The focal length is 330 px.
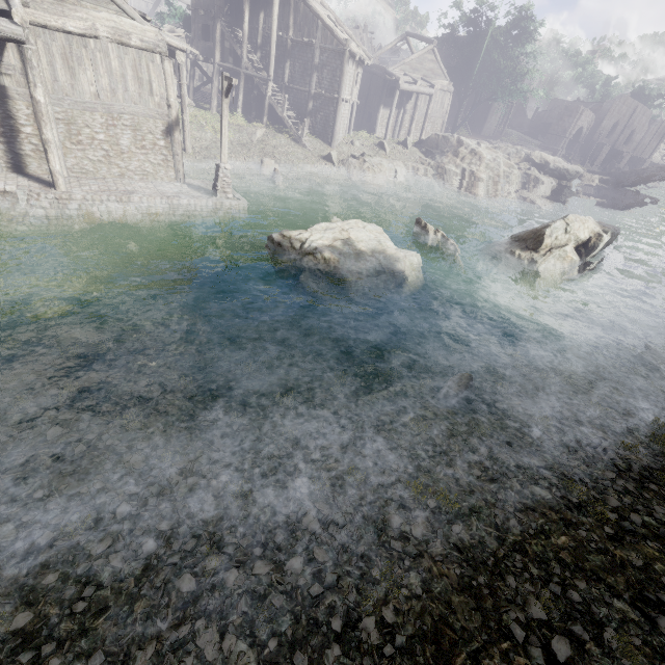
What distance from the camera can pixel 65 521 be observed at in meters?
5.08

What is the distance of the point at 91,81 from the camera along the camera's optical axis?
44.6 ft

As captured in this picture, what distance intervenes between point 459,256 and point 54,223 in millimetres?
17615

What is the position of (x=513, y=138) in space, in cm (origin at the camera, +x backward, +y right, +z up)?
(-4972, 2711, 2898)

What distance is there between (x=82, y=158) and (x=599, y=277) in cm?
2784

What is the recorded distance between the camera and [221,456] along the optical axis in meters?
6.40

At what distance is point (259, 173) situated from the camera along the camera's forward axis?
22203 millimetres

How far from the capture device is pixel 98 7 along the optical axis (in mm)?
12625

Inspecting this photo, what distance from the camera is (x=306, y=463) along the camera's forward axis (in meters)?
6.41

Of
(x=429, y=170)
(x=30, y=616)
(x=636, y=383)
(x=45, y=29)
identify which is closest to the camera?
(x=30, y=616)

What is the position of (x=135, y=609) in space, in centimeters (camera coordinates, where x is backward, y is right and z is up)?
(-422, -250, -351)

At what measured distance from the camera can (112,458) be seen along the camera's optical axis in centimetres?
612

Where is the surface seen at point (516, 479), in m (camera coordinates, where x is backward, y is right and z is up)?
(-6.47, 3.59, -2.86)

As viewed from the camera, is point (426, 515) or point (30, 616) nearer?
point (30, 616)

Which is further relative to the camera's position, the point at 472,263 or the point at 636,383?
the point at 472,263

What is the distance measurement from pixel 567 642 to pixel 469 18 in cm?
5135

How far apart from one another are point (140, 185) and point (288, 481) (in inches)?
631

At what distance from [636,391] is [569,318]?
18.3 ft

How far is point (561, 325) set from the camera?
14.0m

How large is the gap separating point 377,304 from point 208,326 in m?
6.27

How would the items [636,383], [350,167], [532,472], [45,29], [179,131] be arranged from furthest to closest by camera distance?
[350,167], [179,131], [45,29], [636,383], [532,472]

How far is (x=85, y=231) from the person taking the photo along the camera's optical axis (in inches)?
527

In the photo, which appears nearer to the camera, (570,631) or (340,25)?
(570,631)
